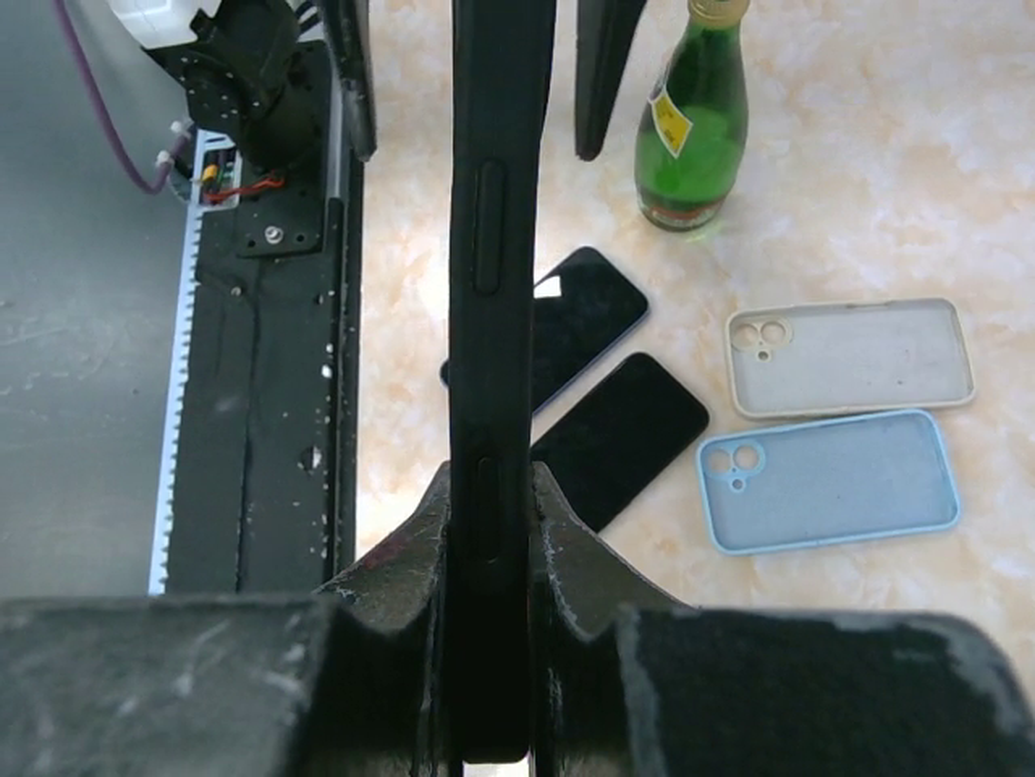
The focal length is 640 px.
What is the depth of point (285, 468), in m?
0.450
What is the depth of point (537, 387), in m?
0.437
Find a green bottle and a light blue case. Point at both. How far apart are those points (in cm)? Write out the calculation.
Green bottle: at (691, 138), depth ≈ 36.0 cm
Light blue case: at (832, 481), depth ≈ 39.9 cm
Difference across the image ≈ 22.5 cm
Depth difference = 39.9 − 36.0 = 3.9 cm
Straight-line distance = √(difference across the image² + depth difference²) = √(22.5² + 3.9²) = 22.8 cm
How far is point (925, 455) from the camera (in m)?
0.396
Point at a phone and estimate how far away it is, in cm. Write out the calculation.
Location: (616, 441)
Opposite edges: (581, 400), (656, 476)
Span in the image = √((656 − 581)² + (476 − 400)²) = 107 px
Physical span ≈ 7.0 cm
Depth = focal length × physical span ÷ span in the image = 640 × 7.0 ÷ 107 = 41.9 cm
